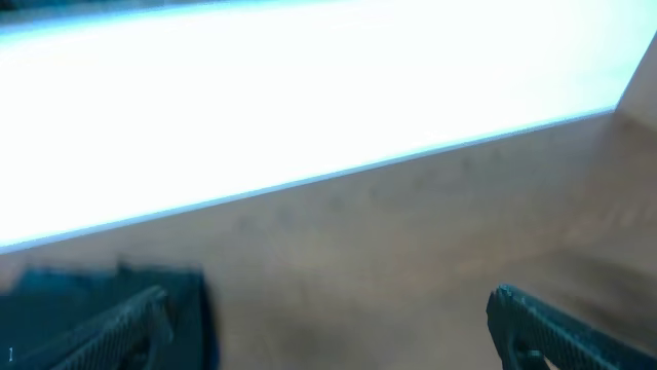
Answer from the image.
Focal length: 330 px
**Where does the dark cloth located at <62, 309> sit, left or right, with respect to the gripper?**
left

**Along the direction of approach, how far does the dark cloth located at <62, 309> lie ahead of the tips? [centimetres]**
21.3

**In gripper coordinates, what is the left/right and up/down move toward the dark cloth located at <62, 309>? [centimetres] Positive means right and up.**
-31.7, -23.0

